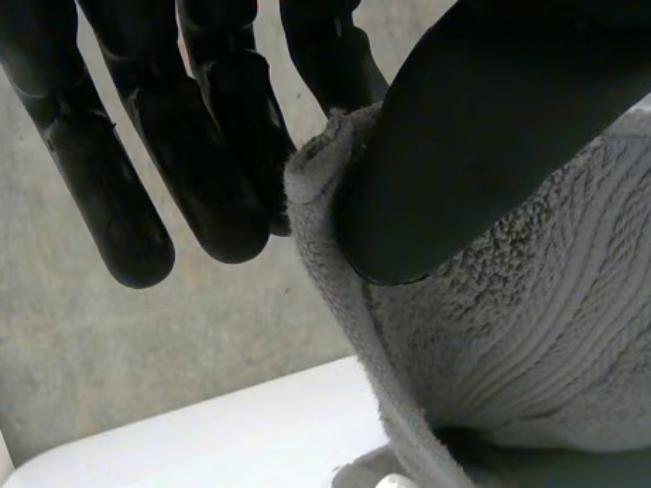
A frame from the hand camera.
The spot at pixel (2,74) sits 591 millimeters from the camera.
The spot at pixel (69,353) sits 619 millimeters from the camera.
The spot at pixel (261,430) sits 531 millimeters from the camera.
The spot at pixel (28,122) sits 600 millimeters from the camera.
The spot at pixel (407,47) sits 687 millimeters from the camera.
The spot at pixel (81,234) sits 617 millimeters from the camera.
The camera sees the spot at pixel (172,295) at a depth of 641 millimeters.
